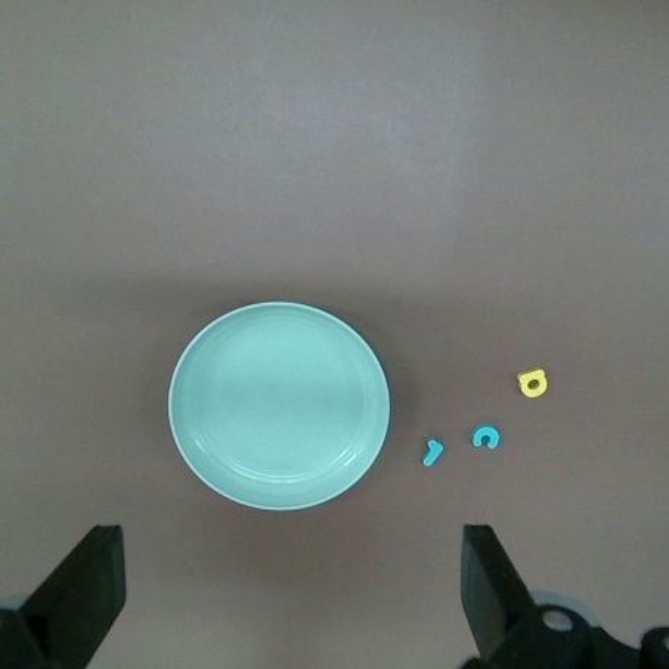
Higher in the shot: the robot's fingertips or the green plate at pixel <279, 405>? the green plate at pixel <279, 405>
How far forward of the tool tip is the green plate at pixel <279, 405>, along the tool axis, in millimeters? 369
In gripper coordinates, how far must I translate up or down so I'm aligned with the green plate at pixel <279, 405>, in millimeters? down by 49
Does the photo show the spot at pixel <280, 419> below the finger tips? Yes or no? no
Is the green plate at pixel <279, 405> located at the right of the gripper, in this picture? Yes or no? no
